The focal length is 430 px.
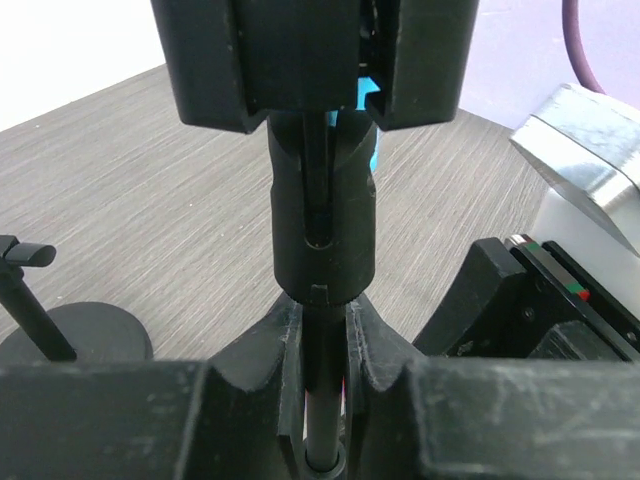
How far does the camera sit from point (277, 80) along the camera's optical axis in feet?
0.19

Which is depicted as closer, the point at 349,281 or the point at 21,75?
the point at 349,281

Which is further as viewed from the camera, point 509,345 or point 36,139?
point 36,139

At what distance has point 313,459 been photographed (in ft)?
0.39

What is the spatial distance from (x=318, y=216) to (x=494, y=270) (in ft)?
0.33

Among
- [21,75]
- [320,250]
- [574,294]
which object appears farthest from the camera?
[21,75]

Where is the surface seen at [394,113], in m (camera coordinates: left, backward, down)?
(-0.011, -0.063, -0.018)

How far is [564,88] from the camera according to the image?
4.89 inches

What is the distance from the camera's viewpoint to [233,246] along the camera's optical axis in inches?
17.11

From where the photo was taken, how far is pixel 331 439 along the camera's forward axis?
0.12 meters

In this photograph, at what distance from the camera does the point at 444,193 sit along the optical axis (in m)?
0.53

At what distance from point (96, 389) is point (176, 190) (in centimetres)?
47.6

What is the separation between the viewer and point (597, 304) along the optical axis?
143 mm

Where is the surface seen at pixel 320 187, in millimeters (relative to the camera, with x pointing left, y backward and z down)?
(0, -72, -9)

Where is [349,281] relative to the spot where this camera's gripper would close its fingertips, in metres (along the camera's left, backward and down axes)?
(-0.005, 0.061, -0.010)

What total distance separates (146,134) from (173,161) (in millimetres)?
66

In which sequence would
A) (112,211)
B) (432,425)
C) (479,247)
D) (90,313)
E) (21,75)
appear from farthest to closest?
(21,75) > (112,211) > (90,313) > (479,247) > (432,425)

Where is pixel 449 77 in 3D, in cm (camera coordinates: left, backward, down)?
(-1.9, -6.2, -2.3)

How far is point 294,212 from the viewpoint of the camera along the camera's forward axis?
0.08 metres

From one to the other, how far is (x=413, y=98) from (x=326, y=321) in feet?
0.17

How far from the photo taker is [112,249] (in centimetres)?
41.8

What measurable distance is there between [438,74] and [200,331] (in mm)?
342

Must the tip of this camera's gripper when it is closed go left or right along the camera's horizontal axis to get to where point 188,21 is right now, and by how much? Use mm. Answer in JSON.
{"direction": "left", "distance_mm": 18}

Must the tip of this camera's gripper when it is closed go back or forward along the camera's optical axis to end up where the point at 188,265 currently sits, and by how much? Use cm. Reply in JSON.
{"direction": "forward", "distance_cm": 26.3}

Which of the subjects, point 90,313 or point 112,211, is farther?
point 112,211

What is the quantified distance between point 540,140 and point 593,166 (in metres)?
0.02

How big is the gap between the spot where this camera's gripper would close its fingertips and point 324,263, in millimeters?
67
